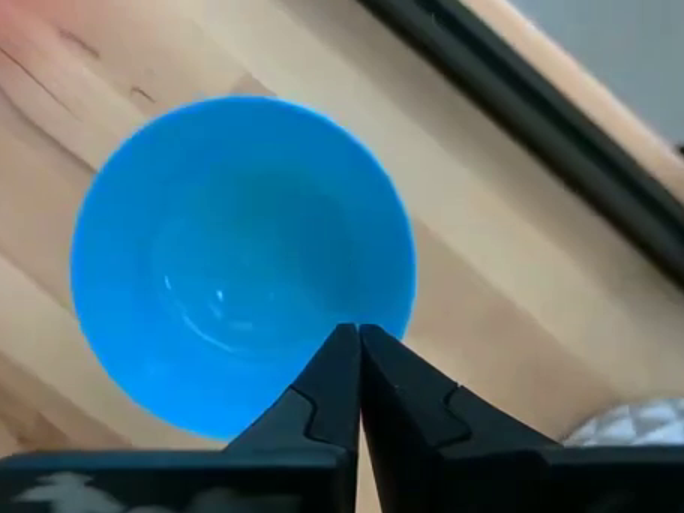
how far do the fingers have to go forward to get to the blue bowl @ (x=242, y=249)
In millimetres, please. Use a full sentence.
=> To be level with the blue bowl, the gripper must still advance 105 millimetres.
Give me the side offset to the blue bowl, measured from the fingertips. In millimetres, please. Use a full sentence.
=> Compared with the fingertips, the blue bowl sits off to the side by 45 millimetres to the left.
